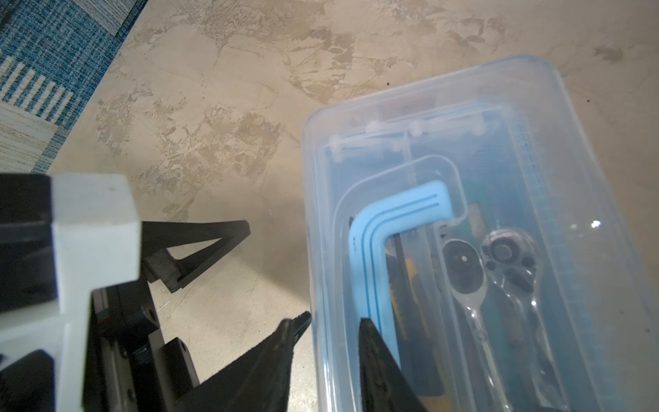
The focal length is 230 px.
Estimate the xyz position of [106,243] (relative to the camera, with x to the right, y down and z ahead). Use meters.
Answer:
(-0.071, 0.012, 0.075)

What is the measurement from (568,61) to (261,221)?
1.185 ft

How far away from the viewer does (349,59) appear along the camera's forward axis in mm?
305

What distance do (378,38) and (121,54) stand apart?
496 mm

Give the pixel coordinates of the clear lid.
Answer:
[535,142]

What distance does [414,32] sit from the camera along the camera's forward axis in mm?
290

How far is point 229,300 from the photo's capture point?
266 mm

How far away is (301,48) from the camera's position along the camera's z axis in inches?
13.09

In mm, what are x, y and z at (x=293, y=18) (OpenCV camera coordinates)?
(-49, -261, 351)

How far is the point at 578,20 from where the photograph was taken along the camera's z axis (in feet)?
0.795

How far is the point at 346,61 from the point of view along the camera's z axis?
30.6 centimetres

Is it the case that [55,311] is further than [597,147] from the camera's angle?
No

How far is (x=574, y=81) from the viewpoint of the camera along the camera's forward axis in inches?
8.98

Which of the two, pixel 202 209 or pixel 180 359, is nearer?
pixel 180 359

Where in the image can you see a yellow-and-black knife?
[406, 274]

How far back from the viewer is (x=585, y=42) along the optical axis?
23.5 cm

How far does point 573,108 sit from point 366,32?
0.240m

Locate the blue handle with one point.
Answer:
(374,232)

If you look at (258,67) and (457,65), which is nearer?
(457,65)

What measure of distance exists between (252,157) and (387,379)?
0.943 feet
